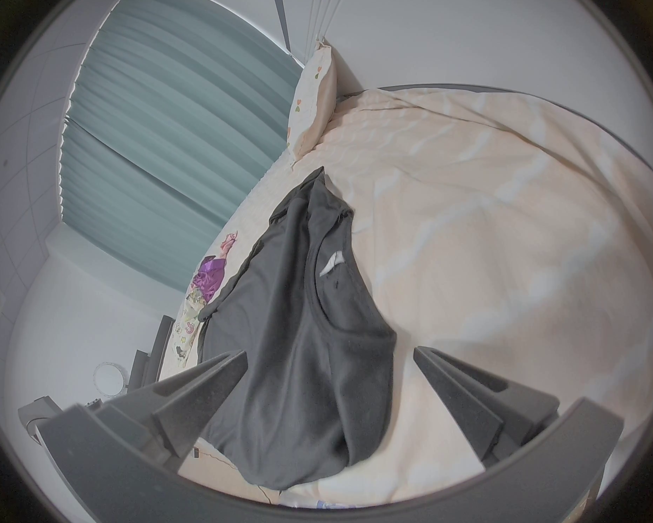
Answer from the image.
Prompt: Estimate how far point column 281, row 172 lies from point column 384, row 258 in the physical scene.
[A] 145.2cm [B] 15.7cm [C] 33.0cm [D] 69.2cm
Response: D

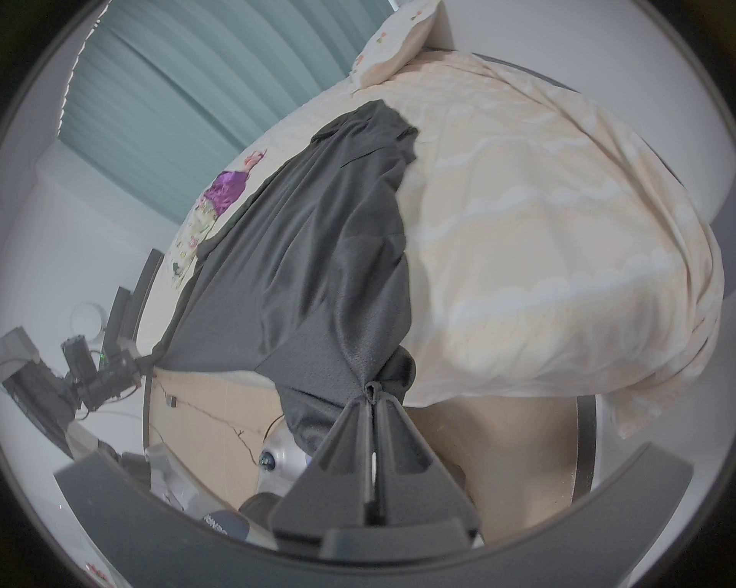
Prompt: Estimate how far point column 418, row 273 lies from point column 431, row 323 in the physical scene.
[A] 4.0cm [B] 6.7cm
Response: A

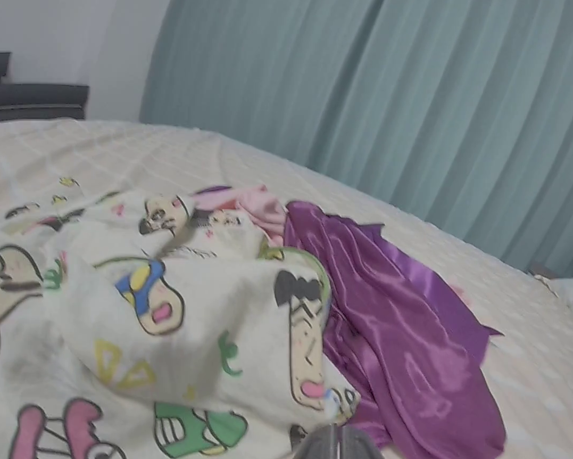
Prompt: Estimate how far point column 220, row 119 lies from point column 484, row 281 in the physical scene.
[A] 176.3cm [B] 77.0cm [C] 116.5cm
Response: A

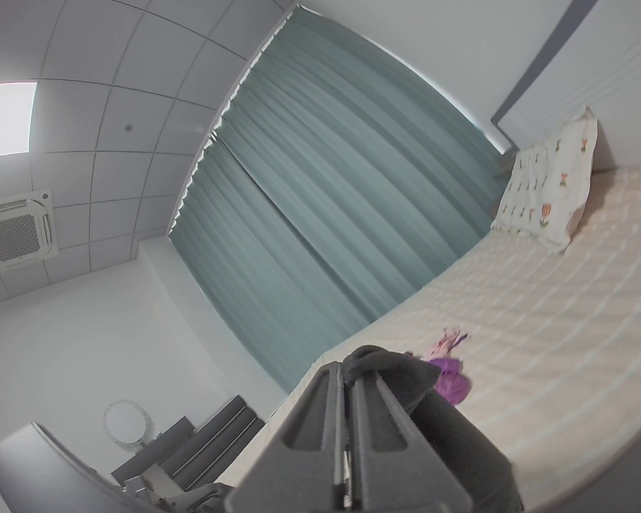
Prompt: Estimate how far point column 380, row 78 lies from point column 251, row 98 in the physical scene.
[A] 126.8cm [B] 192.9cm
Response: A

